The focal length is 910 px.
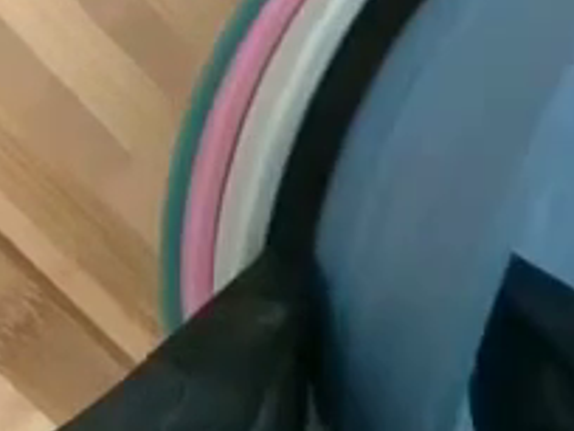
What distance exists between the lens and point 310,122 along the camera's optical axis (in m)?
0.11

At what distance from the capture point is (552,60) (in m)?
0.07

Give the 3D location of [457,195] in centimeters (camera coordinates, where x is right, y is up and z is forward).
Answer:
(1.5, 0.2, 8.0)

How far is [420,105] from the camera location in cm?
9.2

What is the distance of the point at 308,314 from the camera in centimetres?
10.1

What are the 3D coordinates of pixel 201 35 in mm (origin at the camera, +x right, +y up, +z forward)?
(-21, 43, 216)

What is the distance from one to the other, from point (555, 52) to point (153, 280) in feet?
0.52

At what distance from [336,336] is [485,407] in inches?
0.67

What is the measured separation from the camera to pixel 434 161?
8.6 cm

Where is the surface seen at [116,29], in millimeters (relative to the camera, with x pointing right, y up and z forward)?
(-41, 45, 217)

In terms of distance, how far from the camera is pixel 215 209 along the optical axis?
12.4 centimetres

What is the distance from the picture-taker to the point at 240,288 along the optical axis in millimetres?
90

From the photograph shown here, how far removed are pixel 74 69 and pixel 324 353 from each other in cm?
13.2

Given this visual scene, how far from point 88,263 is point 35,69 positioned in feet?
0.15

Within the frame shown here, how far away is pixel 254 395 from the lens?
0.228 feet

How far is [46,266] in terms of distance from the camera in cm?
21.4
